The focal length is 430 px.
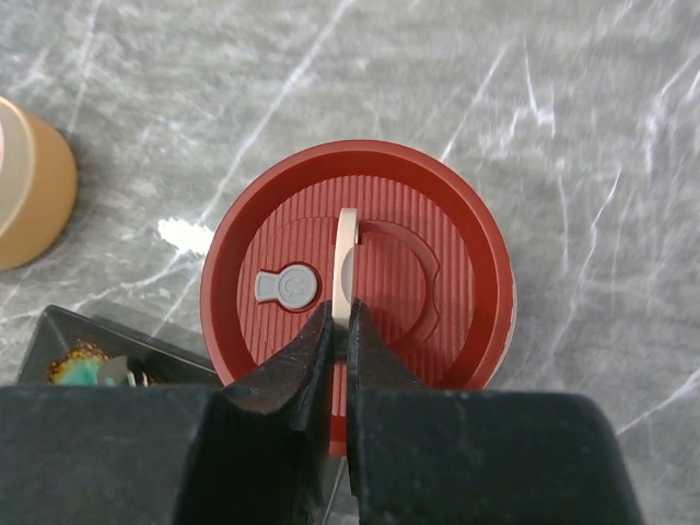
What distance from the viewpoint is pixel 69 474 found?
0.030 metres

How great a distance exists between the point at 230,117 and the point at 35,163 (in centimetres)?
12.3

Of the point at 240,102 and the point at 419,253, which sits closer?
the point at 419,253

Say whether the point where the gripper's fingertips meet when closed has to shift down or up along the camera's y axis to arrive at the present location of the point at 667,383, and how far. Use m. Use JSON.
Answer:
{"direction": "down", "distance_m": 0.045}

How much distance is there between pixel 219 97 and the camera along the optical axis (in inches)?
11.69

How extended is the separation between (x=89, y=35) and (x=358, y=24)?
21.2 cm

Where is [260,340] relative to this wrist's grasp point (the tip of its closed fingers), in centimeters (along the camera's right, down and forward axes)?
(-3.2, 1.3, 1.7)

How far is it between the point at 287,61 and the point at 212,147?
0.077 meters

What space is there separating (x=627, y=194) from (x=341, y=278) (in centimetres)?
19.2

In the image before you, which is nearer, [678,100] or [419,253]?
[419,253]

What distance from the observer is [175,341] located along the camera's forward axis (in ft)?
0.889

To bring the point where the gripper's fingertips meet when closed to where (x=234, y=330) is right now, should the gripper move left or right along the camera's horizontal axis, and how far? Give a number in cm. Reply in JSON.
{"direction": "left", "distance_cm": 4.2}

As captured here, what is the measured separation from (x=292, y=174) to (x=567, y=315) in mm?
167

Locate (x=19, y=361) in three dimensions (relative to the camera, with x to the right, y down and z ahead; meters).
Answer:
(-0.230, 0.069, 0.288)

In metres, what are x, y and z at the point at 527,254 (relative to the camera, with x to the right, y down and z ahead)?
(0.096, -0.003, 0.243)

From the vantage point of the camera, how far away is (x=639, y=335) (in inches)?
8.88

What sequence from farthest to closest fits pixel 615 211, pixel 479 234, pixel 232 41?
1. pixel 232 41
2. pixel 615 211
3. pixel 479 234

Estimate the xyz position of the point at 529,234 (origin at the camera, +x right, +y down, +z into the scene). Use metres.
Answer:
(0.098, -0.015, 0.244)

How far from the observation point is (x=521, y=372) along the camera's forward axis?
232 millimetres

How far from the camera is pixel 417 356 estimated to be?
0.160 m

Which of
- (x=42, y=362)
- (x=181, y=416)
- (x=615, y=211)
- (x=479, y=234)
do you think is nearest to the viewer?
(x=181, y=416)

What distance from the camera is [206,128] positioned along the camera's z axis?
29.5 cm

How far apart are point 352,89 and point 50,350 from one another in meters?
0.250

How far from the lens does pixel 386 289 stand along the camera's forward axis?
0.158 m

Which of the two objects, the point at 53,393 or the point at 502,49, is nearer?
the point at 53,393

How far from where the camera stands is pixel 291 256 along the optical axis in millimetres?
166

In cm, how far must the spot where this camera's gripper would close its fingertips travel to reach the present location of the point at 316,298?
1.6
